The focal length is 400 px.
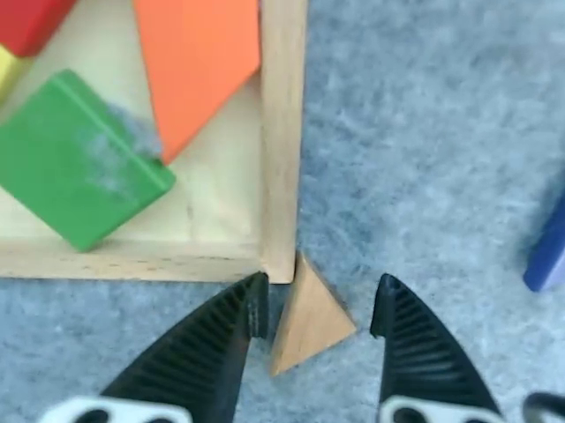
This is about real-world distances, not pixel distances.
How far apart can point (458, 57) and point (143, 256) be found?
9.8cm

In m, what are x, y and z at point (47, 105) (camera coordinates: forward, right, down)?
(0.091, -0.056, -0.024)

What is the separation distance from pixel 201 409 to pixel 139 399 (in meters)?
0.012

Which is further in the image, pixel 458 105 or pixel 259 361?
pixel 259 361

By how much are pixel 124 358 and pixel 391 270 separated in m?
0.099

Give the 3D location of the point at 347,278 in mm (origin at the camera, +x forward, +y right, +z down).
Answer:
(127, 17, 21)

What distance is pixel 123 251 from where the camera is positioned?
0.113 metres

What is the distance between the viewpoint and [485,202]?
0.114 m

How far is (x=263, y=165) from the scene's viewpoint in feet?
0.329

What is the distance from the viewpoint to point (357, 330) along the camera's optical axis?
138 mm

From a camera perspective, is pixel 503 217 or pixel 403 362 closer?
pixel 403 362

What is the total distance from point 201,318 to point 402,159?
0.067 metres

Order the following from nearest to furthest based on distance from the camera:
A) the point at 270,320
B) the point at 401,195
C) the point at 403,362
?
1. the point at 403,362
2. the point at 401,195
3. the point at 270,320

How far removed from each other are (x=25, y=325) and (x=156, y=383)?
84 millimetres

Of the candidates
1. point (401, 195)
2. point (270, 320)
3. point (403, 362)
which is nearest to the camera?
point (403, 362)

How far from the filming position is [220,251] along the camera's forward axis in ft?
0.374

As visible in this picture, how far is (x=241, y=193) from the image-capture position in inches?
4.34

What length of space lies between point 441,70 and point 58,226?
106 mm

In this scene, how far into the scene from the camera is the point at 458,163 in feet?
0.354

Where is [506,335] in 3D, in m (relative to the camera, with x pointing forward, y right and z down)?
(0.139, 0.074, 0.043)

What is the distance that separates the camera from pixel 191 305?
132mm

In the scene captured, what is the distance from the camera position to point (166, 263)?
0.378 ft
